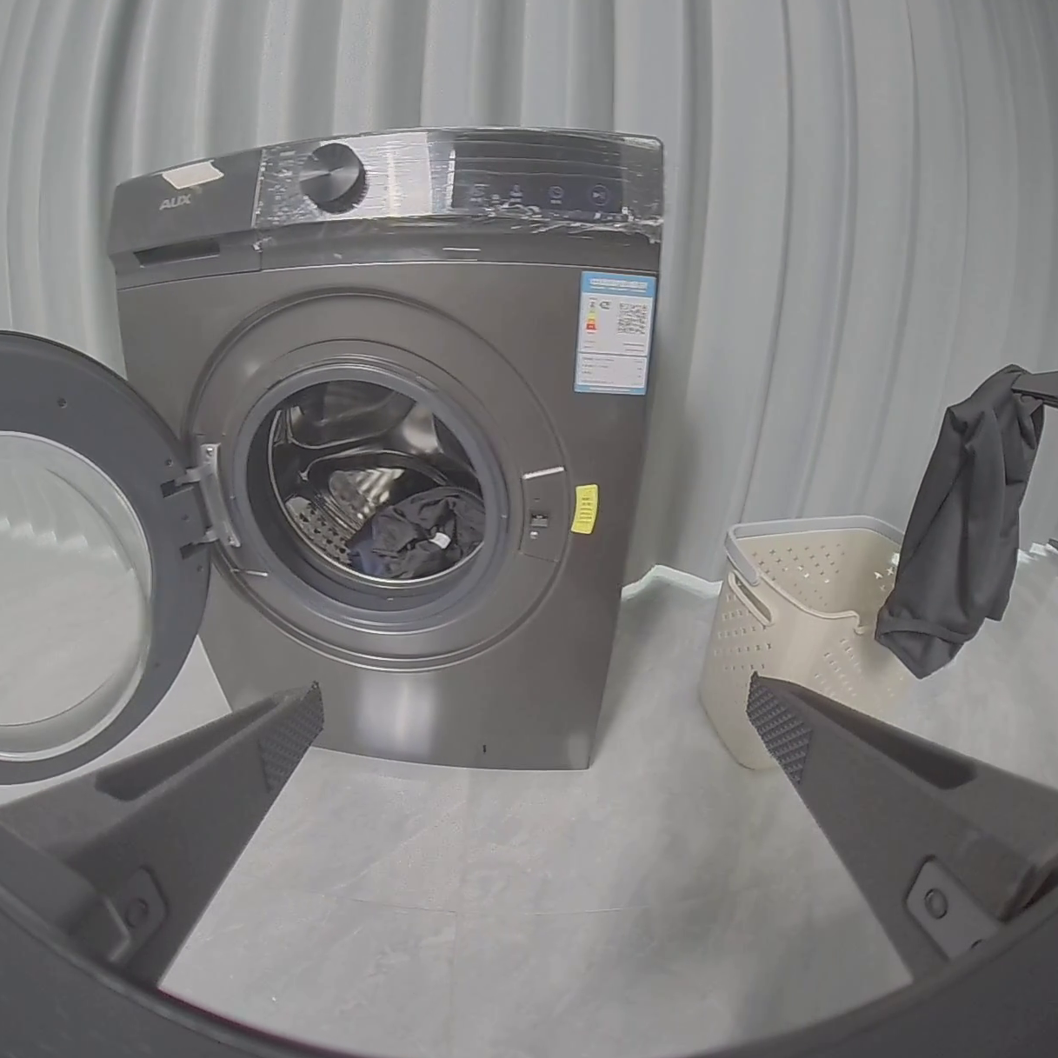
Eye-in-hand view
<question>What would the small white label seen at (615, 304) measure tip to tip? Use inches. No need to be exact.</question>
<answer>4 inches.</answer>
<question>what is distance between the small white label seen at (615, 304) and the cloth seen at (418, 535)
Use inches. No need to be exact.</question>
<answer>17 inches.</answer>
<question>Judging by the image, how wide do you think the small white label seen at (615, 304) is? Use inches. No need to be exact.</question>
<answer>3 inches.</answer>
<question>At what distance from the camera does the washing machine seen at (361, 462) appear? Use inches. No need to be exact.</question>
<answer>31 inches.</answer>
